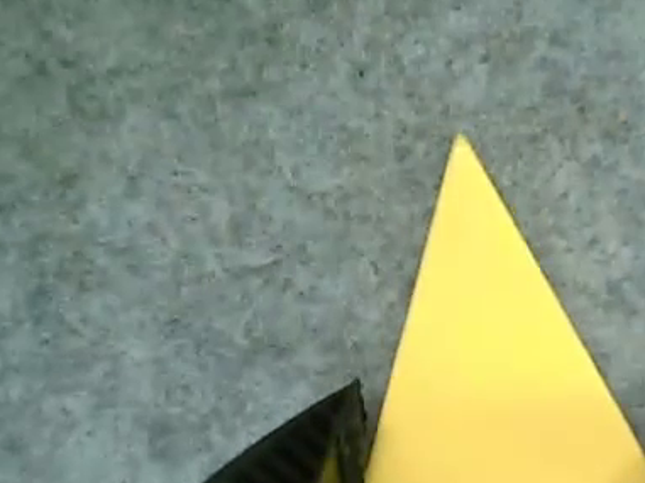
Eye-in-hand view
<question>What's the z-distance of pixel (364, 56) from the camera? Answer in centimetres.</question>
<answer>Around 11.8 centimetres.</answer>
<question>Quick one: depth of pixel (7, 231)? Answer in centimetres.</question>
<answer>I'd say 13.3 centimetres.</answer>
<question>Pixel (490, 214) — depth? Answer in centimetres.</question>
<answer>Depth: 11.5 centimetres.</answer>
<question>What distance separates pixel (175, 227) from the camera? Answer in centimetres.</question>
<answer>Maybe 12.7 centimetres.</answer>
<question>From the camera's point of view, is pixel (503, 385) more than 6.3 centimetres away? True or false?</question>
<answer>True</answer>
